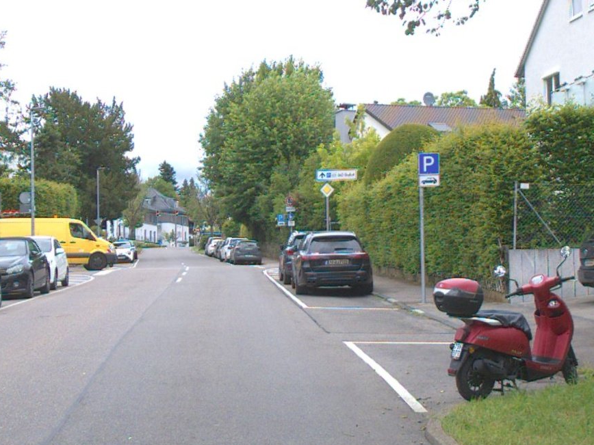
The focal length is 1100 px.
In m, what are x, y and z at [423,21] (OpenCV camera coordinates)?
(1.06, -1.62, 9.39)

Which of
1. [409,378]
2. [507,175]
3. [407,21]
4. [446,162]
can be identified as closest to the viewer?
[407,21]

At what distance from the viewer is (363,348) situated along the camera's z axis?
47.9 ft

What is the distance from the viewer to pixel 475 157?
23583 millimetres

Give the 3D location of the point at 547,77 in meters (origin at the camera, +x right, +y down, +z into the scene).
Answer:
(10.08, -5.56, 45.13)

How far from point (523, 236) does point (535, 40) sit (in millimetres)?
25851

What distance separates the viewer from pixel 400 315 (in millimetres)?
20270

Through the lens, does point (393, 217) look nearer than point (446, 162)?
No

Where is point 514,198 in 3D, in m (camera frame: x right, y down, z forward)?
(4.28, -0.45, 22.09)

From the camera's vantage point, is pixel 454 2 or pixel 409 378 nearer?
pixel 454 2

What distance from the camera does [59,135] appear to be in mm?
75034

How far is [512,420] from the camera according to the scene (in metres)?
8.59

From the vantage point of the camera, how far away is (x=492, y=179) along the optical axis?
73.1ft

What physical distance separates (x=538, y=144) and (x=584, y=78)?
17.2m

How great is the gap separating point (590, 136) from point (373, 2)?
1373 centimetres

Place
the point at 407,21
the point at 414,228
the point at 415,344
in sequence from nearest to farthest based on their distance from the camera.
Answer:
the point at 407,21 → the point at 415,344 → the point at 414,228

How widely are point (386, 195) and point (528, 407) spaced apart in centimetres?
2497

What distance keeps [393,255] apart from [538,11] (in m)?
15.9

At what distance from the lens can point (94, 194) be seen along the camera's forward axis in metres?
79.1

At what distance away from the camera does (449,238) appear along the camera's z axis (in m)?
26.2

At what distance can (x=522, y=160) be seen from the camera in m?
22.4

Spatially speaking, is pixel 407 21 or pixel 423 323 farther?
pixel 423 323

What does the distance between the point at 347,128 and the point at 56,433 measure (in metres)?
72.5
